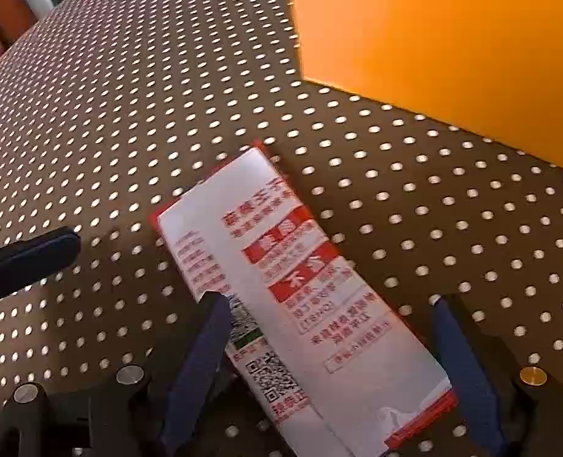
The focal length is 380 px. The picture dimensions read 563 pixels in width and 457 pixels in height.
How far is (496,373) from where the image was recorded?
0.252 ft

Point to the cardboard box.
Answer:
(549,41)

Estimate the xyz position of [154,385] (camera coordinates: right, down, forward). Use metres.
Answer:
(-0.030, 0.036, 0.078)

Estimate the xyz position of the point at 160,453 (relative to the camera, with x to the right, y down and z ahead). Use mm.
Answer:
(-26, 47, 67)

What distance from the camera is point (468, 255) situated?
0.421 ft

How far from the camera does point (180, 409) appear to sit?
78mm

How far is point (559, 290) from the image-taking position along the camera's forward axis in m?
0.113

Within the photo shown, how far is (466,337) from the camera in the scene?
0.092 metres

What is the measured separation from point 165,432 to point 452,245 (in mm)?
114

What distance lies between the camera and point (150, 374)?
0.267 feet

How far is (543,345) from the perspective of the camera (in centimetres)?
10.7

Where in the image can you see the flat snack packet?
[297,311]

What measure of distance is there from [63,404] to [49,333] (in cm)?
9.3

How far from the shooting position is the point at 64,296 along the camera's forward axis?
0.513ft
